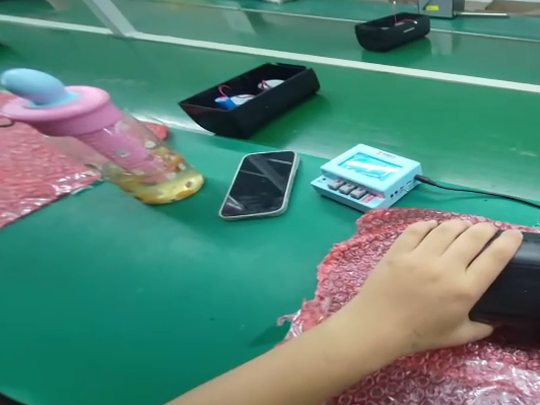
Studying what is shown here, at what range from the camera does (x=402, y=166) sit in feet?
1.23

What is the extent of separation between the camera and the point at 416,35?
0.84 meters

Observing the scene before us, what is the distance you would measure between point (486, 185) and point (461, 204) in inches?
2.58

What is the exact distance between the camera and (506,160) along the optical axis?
1.322 feet

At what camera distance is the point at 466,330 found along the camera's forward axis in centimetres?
18.9

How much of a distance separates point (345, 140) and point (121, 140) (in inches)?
10.40

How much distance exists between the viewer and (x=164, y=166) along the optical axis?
19.82 inches

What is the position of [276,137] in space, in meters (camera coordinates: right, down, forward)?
(0.009, -0.145, 0.622)

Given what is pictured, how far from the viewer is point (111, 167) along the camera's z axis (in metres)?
0.53

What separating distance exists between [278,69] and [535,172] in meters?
0.54

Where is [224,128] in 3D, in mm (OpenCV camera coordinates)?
(-65, -160, 645)

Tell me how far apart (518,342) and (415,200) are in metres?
0.24

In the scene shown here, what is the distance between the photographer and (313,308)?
0.32m

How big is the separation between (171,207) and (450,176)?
0.36 metres

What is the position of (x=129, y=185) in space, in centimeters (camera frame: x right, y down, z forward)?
(-14.3, -2.7, 52.2)

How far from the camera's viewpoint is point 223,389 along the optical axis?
0.756 feet

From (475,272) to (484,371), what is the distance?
0.14 m

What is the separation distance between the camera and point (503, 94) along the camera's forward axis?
49.8cm
